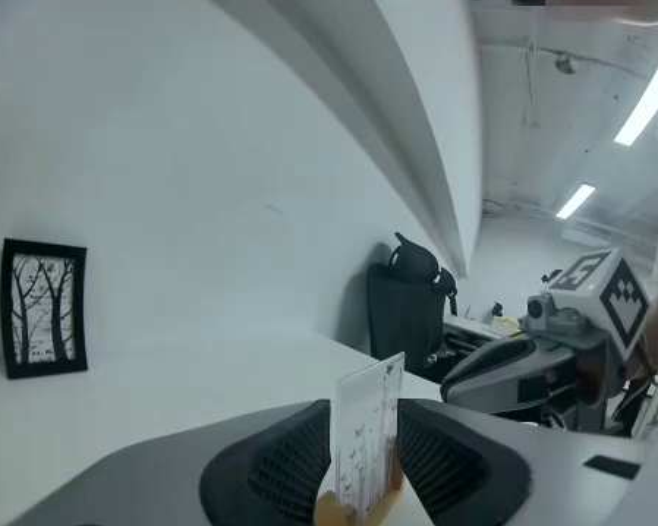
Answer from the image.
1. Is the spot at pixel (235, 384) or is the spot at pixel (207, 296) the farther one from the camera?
The spot at pixel (207, 296).
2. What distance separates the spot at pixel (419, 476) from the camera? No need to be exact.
69mm.
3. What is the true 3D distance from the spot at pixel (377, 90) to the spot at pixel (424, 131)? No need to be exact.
213mm.
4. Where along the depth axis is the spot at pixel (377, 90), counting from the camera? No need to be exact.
550mm.
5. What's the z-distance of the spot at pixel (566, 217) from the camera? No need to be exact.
2415mm.
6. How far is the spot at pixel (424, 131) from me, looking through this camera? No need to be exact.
651mm.
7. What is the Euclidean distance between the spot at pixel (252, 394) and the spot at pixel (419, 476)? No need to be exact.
261mm.
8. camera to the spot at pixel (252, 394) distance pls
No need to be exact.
270mm.
